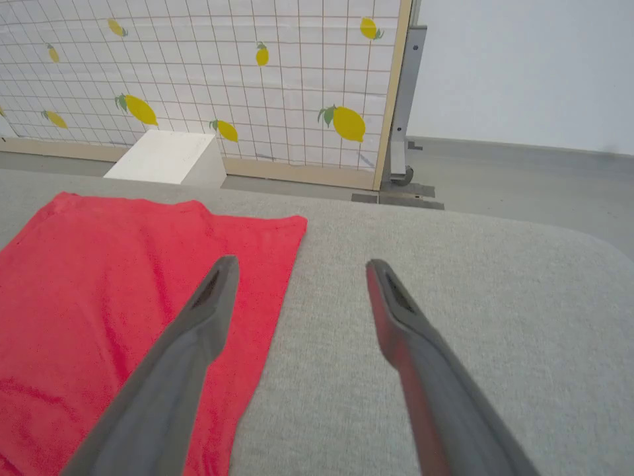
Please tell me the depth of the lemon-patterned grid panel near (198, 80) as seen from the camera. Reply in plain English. Along the camera's viewing axis, the lemon-patterned grid panel near (198, 80) is 79.3 centimetres out.
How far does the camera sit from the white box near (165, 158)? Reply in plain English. The camera sees the white box near (165, 158) at a depth of 84.0 centimetres.
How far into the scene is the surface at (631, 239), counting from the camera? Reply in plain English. The photo places the surface at (631, 239) at a depth of 81.9 centimetres.
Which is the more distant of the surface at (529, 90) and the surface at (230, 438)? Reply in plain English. Measured from the camera, the farther of the surface at (529, 90) and the surface at (230, 438) is the surface at (529, 90).
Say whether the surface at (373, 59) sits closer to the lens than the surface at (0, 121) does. yes
